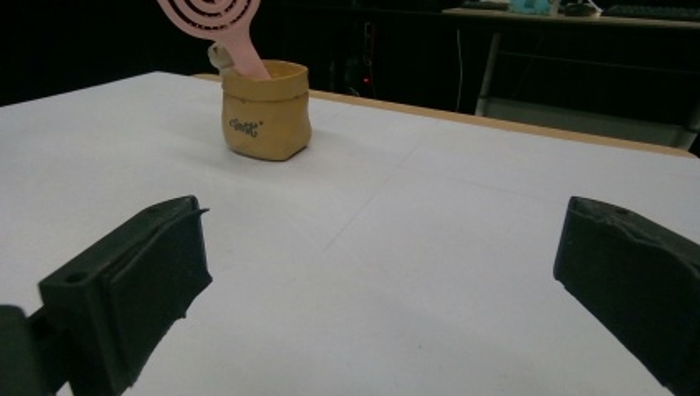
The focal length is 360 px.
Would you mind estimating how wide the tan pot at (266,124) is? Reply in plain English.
A gripper closing on the tan pot at (266,124) needs an opening of about 7.6 cm.
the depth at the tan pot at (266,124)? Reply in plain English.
The estimated depth of the tan pot at (266,124) from the camera is 31.3 cm.
